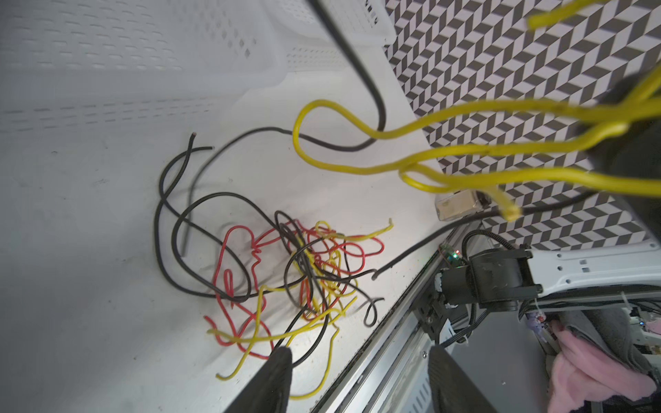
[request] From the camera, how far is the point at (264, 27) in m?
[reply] Roughly 0.224 meters
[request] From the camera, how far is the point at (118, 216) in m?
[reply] Roughly 0.201 meters
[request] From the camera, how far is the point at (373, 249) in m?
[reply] Roughly 0.384 meters
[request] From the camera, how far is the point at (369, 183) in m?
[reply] Roughly 0.427 meters
